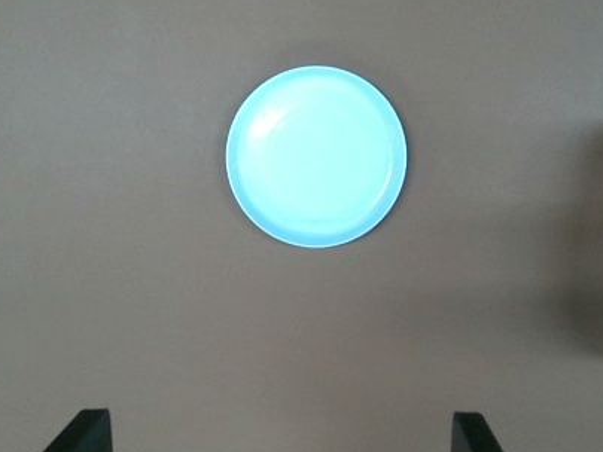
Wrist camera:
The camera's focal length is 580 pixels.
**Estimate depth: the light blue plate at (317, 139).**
60.2 centimetres

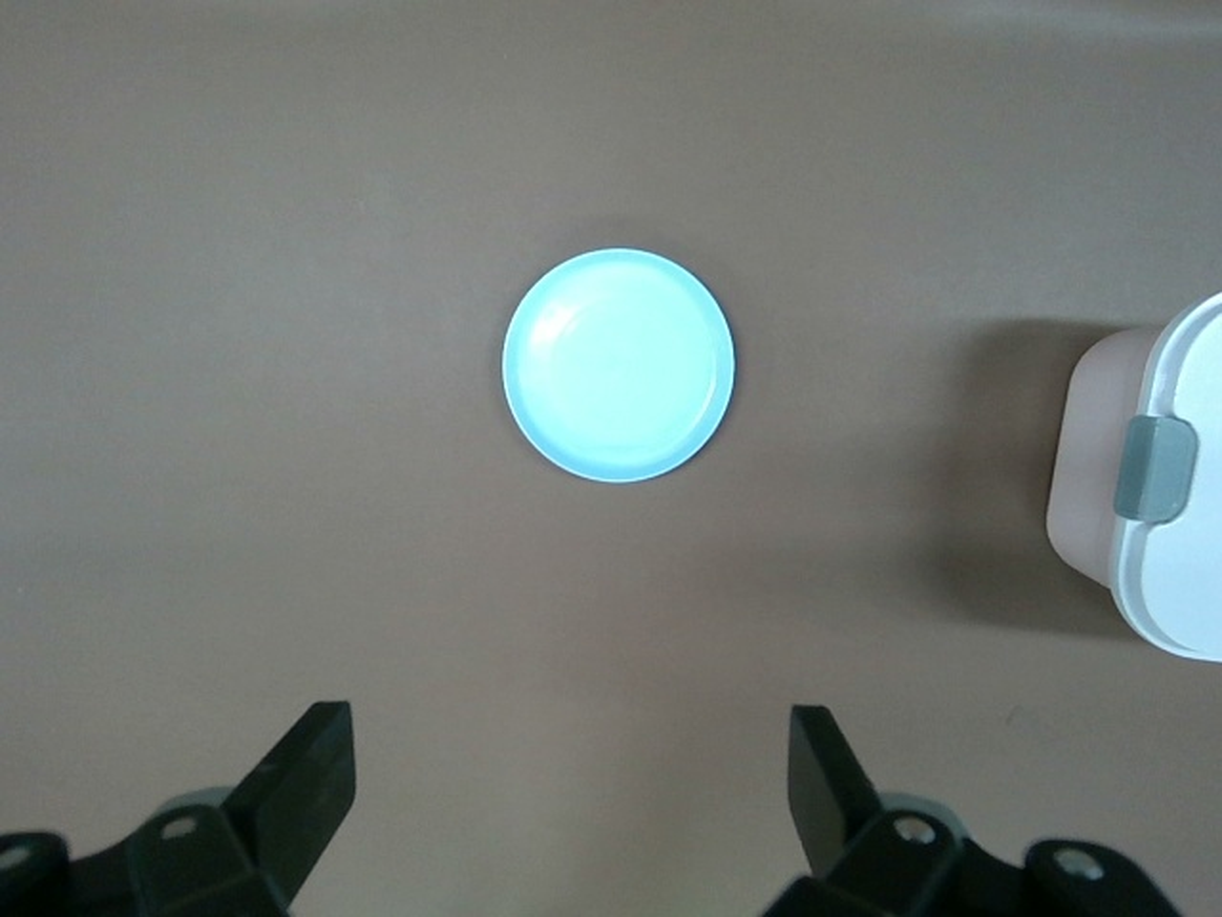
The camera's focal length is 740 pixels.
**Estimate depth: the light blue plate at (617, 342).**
60.2 centimetres

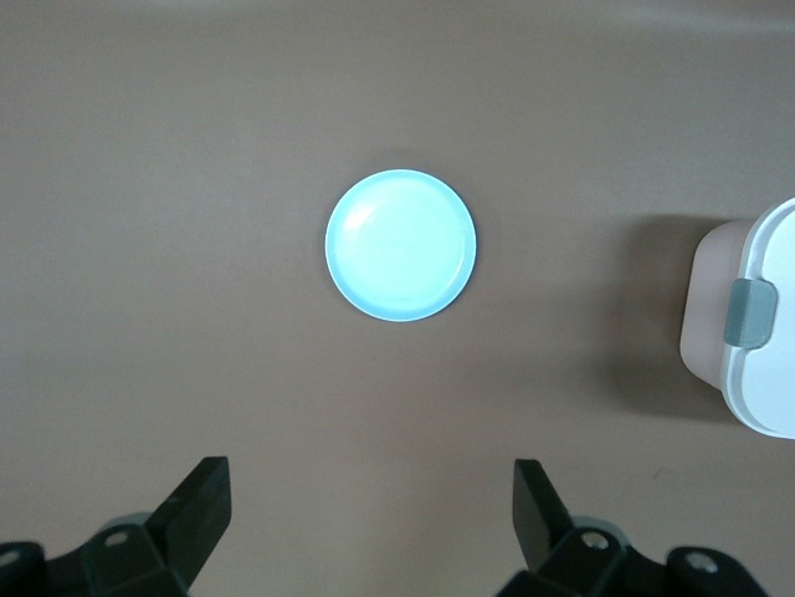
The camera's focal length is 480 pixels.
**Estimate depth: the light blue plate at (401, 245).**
60.5 centimetres

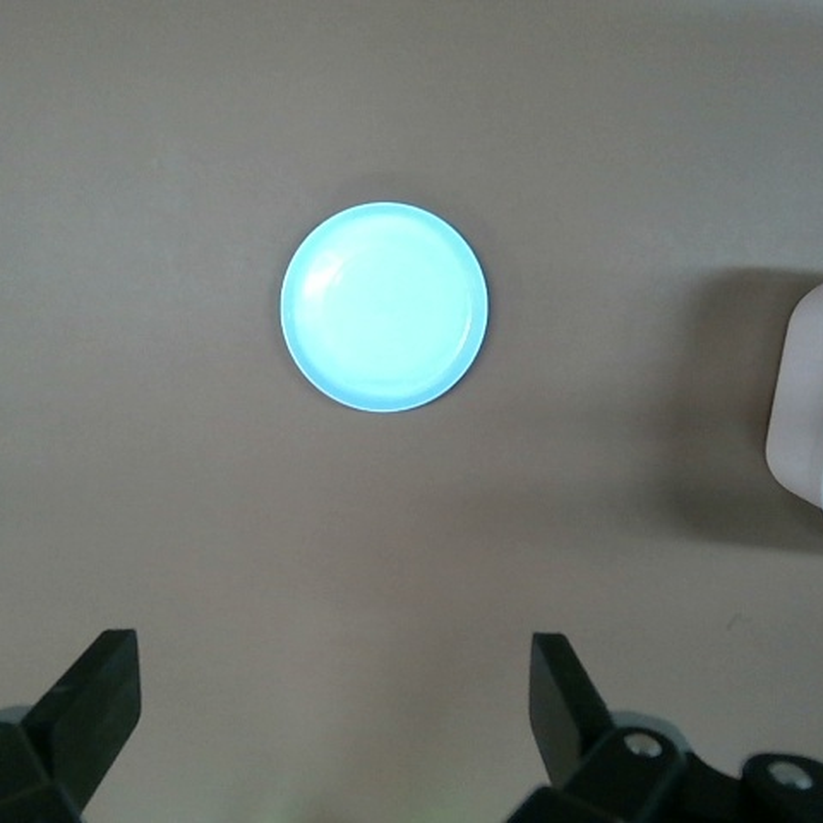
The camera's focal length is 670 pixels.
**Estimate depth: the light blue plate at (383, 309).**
60.8 centimetres

